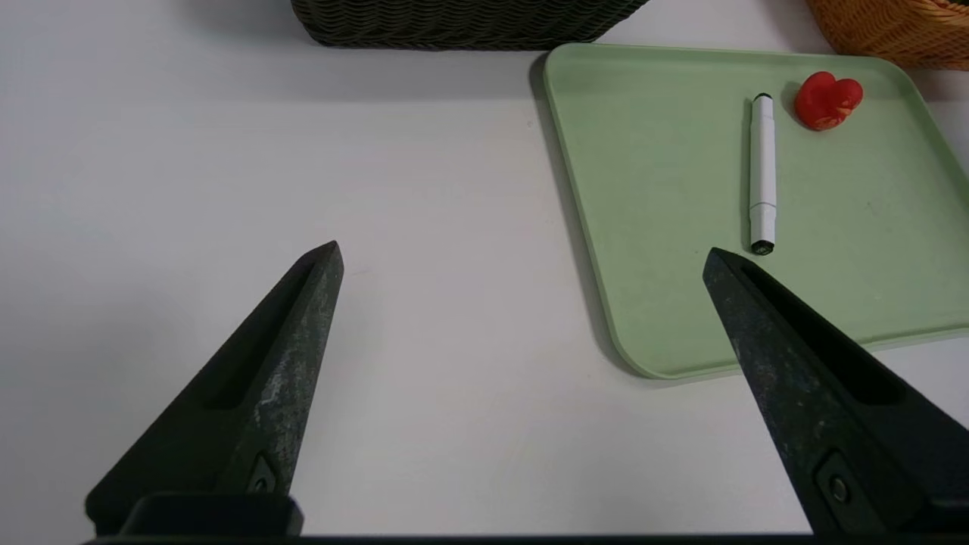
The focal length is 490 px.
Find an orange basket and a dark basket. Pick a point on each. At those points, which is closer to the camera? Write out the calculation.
Orange basket: at (903, 31), depth ≈ 42.4 cm
Dark basket: at (348, 23), depth ≈ 32.4 cm
Comparison: 32.4 < 42.4
Closer to the camera: dark basket
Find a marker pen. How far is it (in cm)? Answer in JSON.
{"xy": [761, 110], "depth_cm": 40.3}
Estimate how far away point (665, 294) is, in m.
0.329
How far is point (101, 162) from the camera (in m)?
0.284
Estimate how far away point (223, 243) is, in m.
0.280
